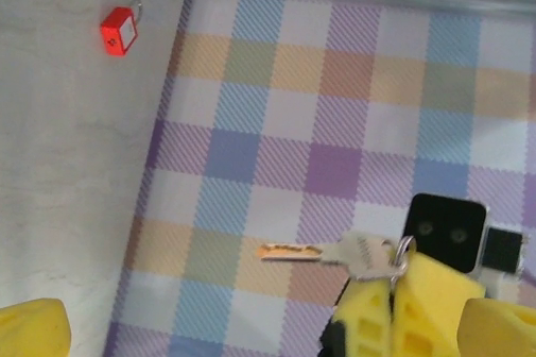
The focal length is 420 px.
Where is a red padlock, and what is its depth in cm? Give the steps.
Pixel: (118, 28)
Endpoints: (114, 56), (123, 6)
Span in the image = sqrt((123 - 114)^2 + (56 - 6)^2) = 51 px
Physical span: about 5.9 cm
Depth = focal length * physical span / span in the image = 420 * 5.9 / 51 = 48.6 cm
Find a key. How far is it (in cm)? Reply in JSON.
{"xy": [369, 257], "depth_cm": 15.7}
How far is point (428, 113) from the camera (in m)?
0.714
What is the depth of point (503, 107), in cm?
70.3
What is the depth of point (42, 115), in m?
0.388
